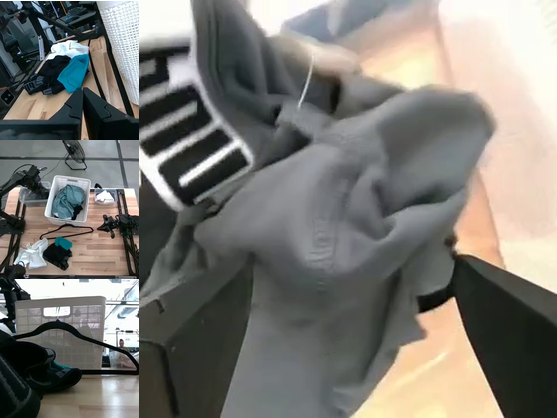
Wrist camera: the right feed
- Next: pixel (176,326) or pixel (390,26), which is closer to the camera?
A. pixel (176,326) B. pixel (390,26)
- A.
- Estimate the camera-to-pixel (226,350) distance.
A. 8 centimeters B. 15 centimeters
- A.
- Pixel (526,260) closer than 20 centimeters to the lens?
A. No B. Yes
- A.
